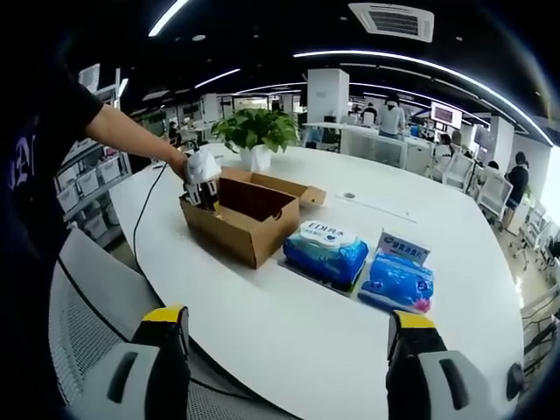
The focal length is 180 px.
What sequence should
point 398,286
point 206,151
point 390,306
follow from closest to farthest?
point 398,286, point 390,306, point 206,151

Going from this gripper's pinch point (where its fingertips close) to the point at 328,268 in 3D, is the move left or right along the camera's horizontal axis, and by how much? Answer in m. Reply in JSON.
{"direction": "right", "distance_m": 0.059}

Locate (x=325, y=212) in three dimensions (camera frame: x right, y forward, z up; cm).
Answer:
(10.6, 52.7, 3.9)

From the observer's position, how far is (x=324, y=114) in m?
4.828

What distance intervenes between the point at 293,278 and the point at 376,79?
6.990 meters

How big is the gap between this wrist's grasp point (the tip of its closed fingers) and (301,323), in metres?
0.166

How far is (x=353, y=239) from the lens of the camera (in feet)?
1.042

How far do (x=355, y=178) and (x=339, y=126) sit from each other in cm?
323.6

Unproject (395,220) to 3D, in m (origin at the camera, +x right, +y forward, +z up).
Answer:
(0.320, 0.491, 0.017)

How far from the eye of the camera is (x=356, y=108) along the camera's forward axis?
17.011 feet

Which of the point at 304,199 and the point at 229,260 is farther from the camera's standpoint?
the point at 304,199

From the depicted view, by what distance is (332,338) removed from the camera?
0.776 ft

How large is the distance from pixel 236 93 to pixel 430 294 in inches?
276.22

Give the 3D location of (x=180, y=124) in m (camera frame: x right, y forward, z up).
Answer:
(-3.740, 4.899, 3.505)

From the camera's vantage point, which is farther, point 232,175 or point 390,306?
point 232,175

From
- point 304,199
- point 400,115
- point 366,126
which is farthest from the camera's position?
point 366,126

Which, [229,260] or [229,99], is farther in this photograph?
[229,99]

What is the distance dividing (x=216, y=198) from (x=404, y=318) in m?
0.490

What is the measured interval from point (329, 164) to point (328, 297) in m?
0.775

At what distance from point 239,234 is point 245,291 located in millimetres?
104

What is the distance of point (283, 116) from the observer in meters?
0.711

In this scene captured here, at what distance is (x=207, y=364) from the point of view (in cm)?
20.3

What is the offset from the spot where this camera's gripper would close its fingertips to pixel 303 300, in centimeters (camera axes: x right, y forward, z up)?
(1.4, 16.8, -7.2)

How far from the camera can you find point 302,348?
225mm

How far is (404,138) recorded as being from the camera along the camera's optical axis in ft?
7.535

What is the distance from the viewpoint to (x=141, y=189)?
788 millimetres

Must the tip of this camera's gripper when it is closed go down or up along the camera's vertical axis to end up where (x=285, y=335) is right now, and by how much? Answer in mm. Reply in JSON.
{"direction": "down", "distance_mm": 111}
